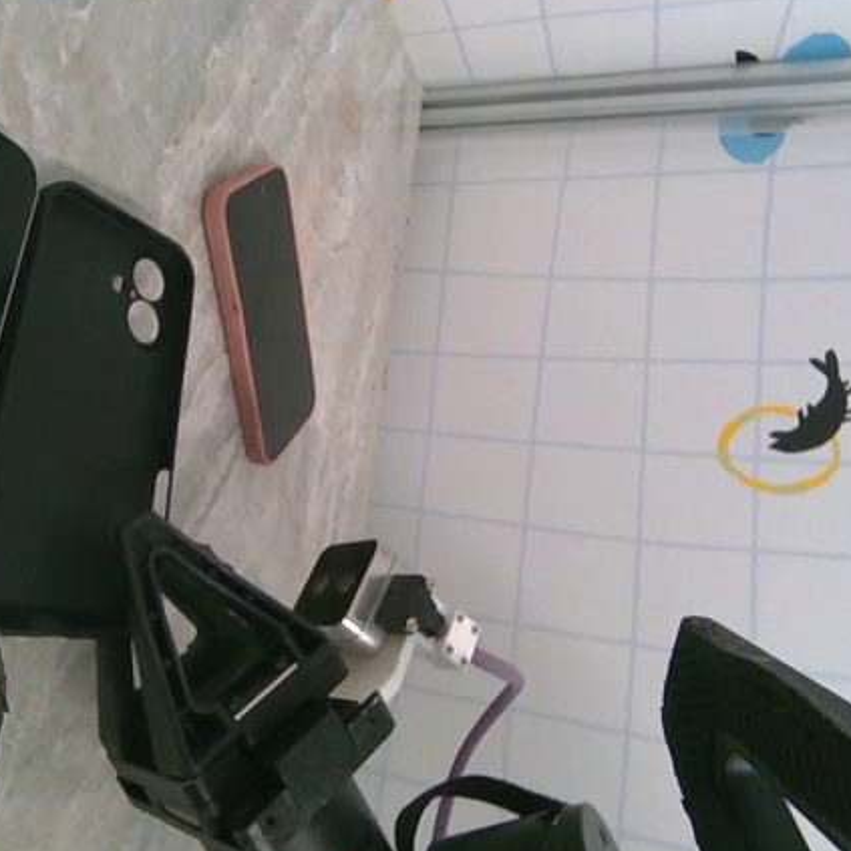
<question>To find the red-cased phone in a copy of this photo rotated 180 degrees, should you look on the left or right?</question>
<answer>Right.</answer>
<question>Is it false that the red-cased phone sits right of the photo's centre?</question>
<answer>Yes.</answer>
